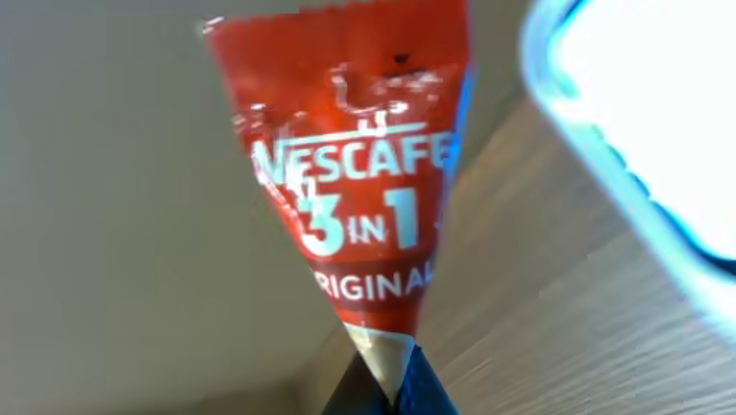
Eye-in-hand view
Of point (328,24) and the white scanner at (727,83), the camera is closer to point (328,24).
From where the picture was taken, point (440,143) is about 6 centimeters away.
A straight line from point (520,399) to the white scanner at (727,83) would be 23 centimeters long.
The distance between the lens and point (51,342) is 39 centimeters.
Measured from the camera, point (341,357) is 57 centimeters away.
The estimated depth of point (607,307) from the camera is 23 centimeters.
